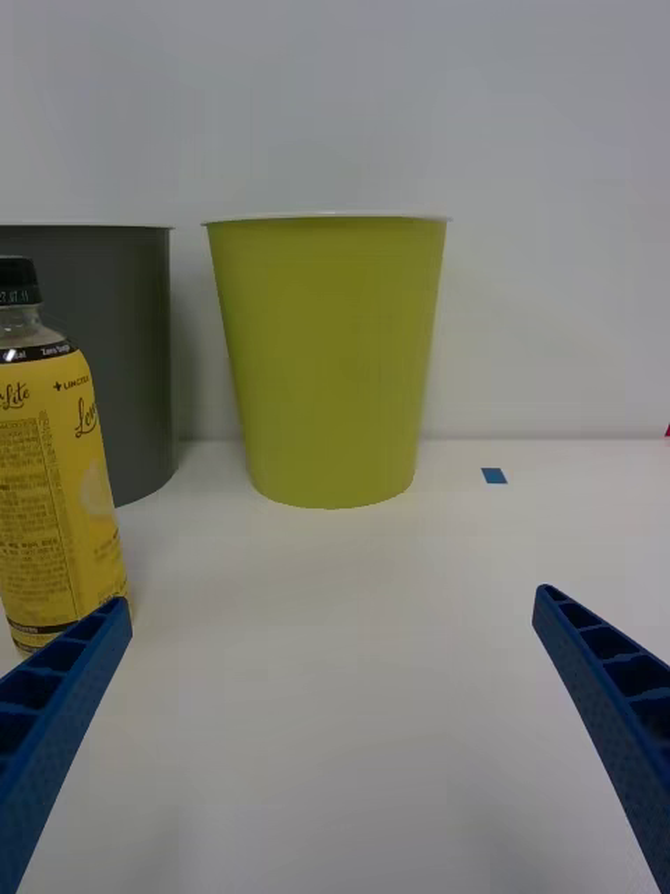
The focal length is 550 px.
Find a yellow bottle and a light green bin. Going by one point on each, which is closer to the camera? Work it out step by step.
Yellow bottle: at (55, 482), depth ≈ 25.7 cm
Light green bin: at (330, 358), depth ≈ 41.4 cm
Compare the depths: 25.7 < 41.4
Closer to the camera: yellow bottle
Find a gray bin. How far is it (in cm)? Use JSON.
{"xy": [105, 358], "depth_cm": 42.2}
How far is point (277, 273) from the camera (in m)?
0.39
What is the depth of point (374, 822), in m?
0.21
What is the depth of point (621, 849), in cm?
20.0
